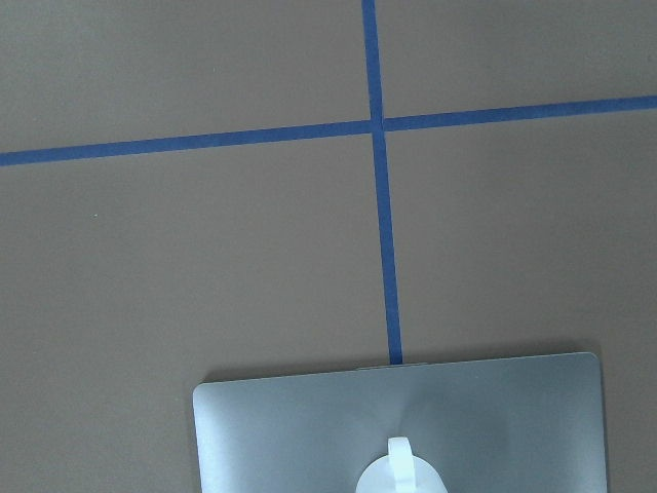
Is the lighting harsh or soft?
Soft and fairly dim
Estimate the distance between the camera and pixel (183, 88). (Unit: m) Leave out the unit.
0.365
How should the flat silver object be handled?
Hold it gently by its edges and keep it level to avoid scratching its smooth surface.
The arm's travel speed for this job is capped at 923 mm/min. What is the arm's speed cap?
923 mm/min
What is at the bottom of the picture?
A flat silver panel with rounded corners
Guess how far the point @ (309, 431) is from the lens. (Unit: m) Leave out the unit.
0.362
What's the camera depth reading for pixel (137, 50)? (Unit: m) Leave out the unit.
0.365
